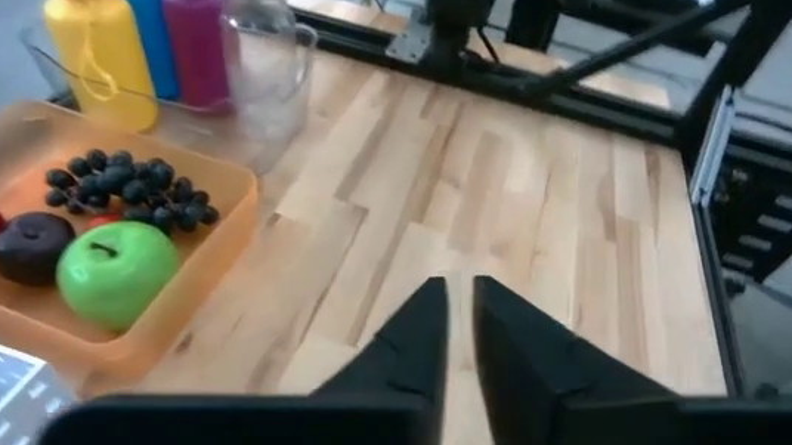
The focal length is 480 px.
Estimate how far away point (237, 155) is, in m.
0.534
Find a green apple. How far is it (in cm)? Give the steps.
Position in the image: (117, 269)
Opposite edges: (77, 236), (152, 301)
Size in the image = sqrt((152 - 77)**2 + (301 - 236)**2) = 99 px
Real size ~ 7.2 cm
Distance = focal length * real size / size in the image = 480 * 7.2 / 99 = 34.9 cm
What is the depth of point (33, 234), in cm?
36.6
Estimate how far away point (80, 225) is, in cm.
43.3
